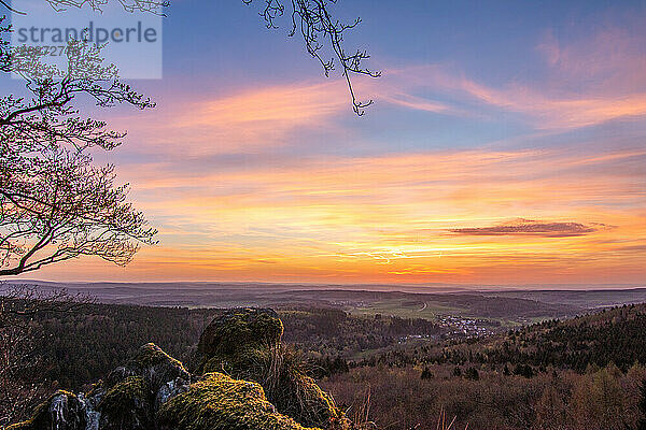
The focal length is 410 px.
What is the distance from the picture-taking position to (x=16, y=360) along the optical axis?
2144cm

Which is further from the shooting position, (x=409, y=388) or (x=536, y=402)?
(x=409, y=388)

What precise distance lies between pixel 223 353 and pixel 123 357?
59.6m

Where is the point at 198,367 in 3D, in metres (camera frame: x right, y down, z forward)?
(-1.79, 2.19, 5.93)

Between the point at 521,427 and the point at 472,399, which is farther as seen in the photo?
the point at 472,399

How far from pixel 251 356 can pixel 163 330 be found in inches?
2875

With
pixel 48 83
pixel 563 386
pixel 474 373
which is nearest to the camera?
pixel 48 83

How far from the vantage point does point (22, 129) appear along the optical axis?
23.5ft

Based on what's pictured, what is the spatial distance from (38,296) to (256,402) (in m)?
11.4

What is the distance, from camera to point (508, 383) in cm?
2014

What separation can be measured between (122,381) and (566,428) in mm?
13967

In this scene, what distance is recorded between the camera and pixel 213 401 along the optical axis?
267 centimetres

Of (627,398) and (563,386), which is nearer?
(627,398)

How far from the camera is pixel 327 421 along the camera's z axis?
406 centimetres

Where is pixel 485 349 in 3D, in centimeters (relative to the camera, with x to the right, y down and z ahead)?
(1306, 1089, 3328)

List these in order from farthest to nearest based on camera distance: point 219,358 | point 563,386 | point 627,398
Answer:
point 563,386, point 627,398, point 219,358

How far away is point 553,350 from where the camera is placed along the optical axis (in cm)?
2878

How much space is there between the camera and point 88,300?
475 inches

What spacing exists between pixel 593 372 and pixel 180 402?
23.5 m

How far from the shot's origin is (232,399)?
8.61ft

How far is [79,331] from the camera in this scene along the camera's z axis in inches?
2413

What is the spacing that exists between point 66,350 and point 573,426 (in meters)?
58.9

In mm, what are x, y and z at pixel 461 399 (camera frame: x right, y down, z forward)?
(6349, 8474, 18953)
